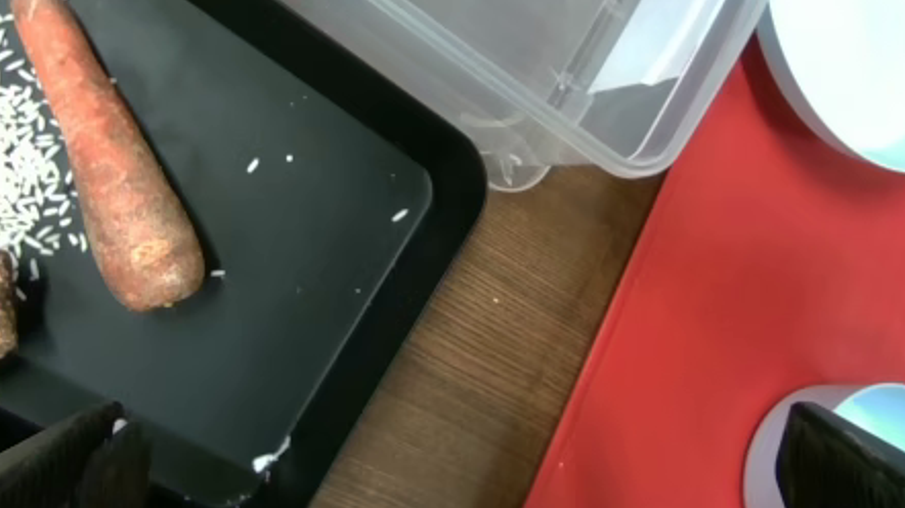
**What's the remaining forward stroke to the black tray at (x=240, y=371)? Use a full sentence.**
Depth-wise, along the approach, the black tray lies in front of the fingers by 141 millimetres.

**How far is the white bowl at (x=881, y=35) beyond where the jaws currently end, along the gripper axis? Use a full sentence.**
Ignoring sideways offset, the white bowl at (x=881, y=35) is ahead of the fingertips along the approach axis by 321 millimetres.

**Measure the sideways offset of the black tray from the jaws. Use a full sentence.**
The lateral move that lines the hand up with the black tray is 89 millimetres to the left.

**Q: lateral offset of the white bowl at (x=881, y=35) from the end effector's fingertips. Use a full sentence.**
To be in line with the white bowl at (x=881, y=35), the fingertips should slide 247 millimetres to the right.

